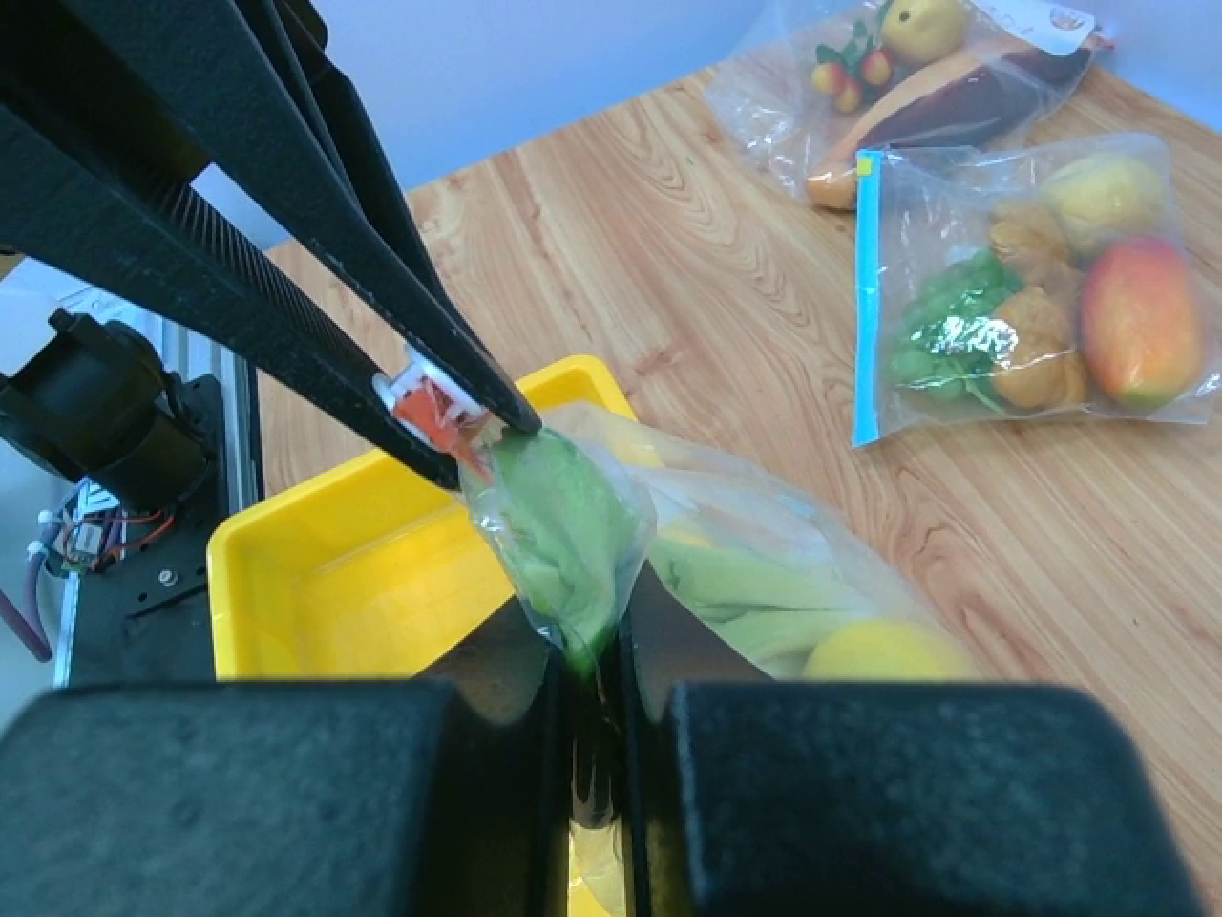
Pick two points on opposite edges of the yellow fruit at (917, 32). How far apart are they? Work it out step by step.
Actual size ≈ 6.1 cm
Endpoints: (881, 32), (965, 32)
Size in pixels = 965 − 881 = 84 px
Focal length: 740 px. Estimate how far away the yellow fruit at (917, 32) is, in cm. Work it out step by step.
Distance = focal length × actual size ÷ size in pixels = 740 × 6.1 ÷ 84 = 53.7 cm
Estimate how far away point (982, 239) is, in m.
0.433
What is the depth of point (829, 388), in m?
0.454
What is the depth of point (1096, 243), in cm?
41.0
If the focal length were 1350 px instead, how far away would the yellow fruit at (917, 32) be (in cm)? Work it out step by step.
Distance = focal length × actual size ÷ size in pixels = 1350 × 6.1 ÷ 84 = 98.0 cm
